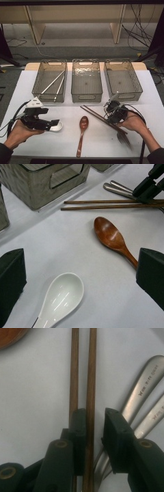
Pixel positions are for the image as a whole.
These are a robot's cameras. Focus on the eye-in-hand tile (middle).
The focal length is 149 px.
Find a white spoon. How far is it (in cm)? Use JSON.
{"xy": [61, 299], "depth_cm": 18.4}
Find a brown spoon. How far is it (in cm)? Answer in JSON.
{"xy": [113, 238], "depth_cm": 23.6}
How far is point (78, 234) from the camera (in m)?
0.251
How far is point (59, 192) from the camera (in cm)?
27.5
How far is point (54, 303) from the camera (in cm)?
18.1
